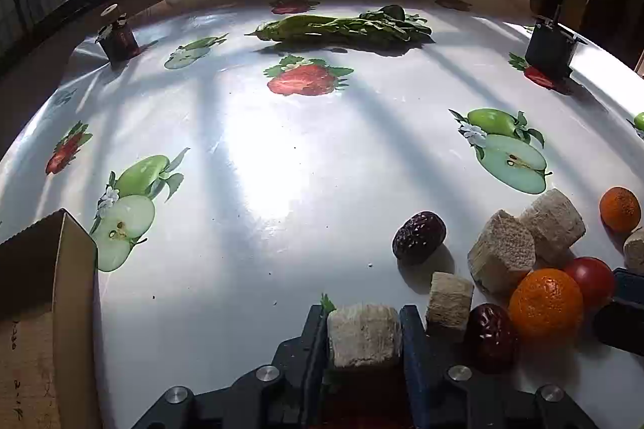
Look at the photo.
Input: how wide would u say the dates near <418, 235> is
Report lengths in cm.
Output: About 1.9 cm
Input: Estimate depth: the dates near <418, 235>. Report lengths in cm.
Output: About 13.5 cm
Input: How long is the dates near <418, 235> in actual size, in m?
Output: About 0.028 m
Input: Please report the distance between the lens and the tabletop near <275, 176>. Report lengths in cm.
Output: About 17.2 cm
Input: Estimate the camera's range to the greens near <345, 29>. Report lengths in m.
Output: About 0.269 m
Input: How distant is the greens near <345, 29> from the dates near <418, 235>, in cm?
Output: About 25.5 cm
